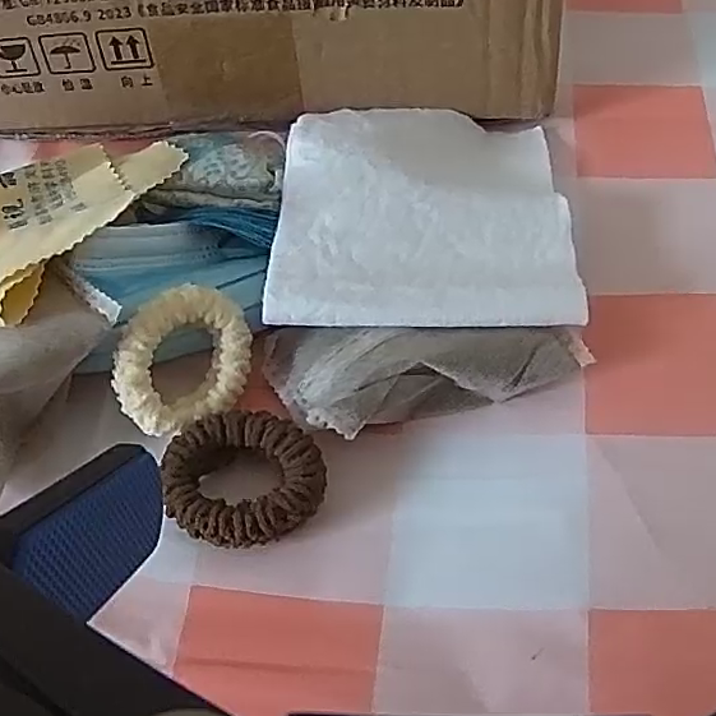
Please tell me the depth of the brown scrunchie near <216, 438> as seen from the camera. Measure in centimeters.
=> approx. 26.7 centimeters
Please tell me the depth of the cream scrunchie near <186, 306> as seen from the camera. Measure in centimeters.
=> approx. 27.7 centimeters
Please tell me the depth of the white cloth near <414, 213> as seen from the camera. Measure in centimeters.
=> approx. 31.0 centimeters
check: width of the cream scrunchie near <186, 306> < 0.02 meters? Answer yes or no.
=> no
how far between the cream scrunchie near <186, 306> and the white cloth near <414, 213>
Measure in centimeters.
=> approx. 8.0 centimeters
